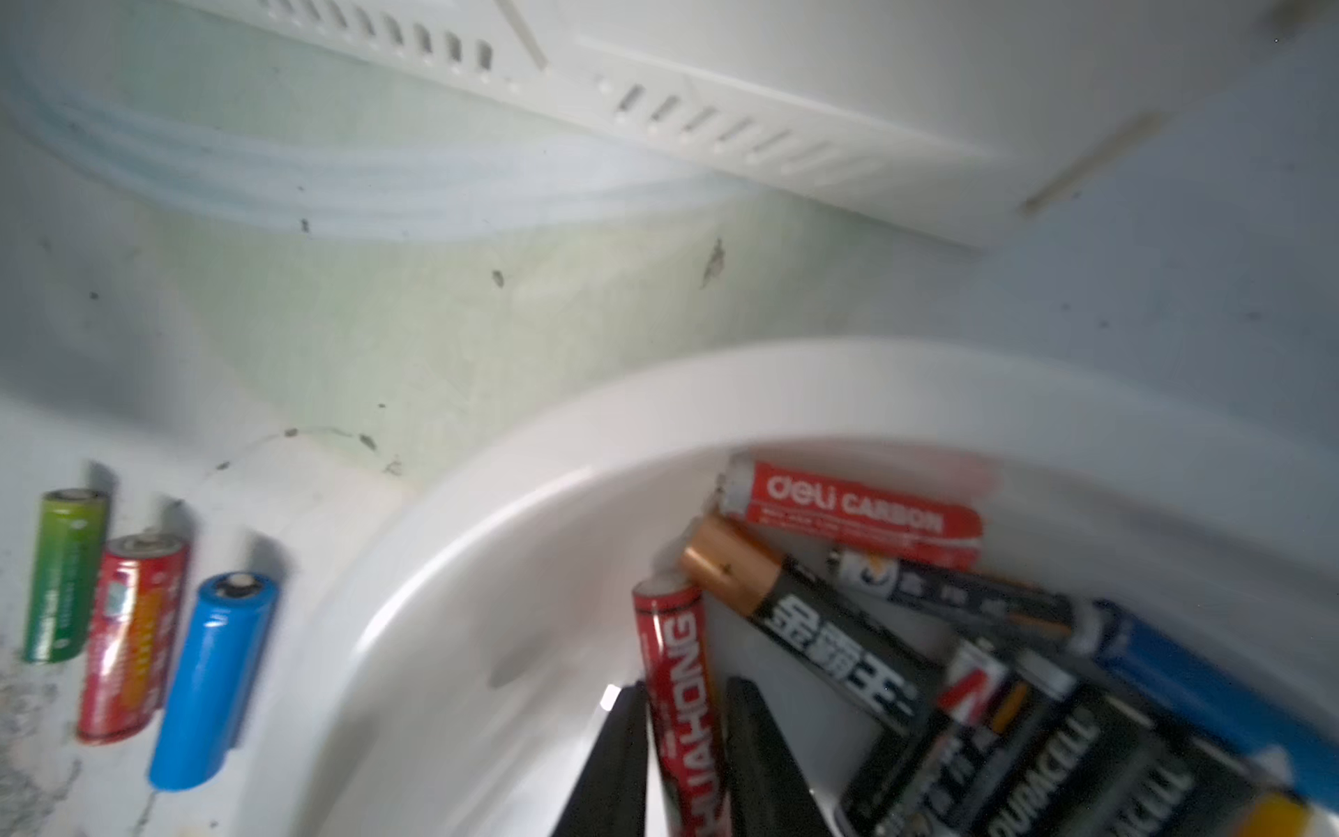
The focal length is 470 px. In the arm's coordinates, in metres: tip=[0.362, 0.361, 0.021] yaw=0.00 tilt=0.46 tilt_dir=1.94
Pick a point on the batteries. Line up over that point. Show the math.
Batteries: at (973, 687)
Where the gripper would land: (675, 697)
Gap right in the picture ~ 0.055 m
Gap up in the picture ~ 0.008 m
Picture right, in the arm's axes = (cos(yaw), sin(yaw)) = (cos(0.00), sin(0.00)) = (1.000, 0.000)
Picture up, in the arm's axes = (-sin(yaw), cos(yaw)) = (0.000, 1.000)
Move = gap right * picture right + gap up * picture up = 0.055 * (1.000, 0.000) + 0.008 * (0.000, 1.000) = (0.055, 0.008) m
New position = tip + move = (0.362, 0.361) + (0.055, 0.008) = (0.417, 0.369) m
Distance to move = sqrt(0.055**2 + 0.008**2) = 0.056 m
Lined up already (within 0.02 m)? 0.056 >= 0.02, so no
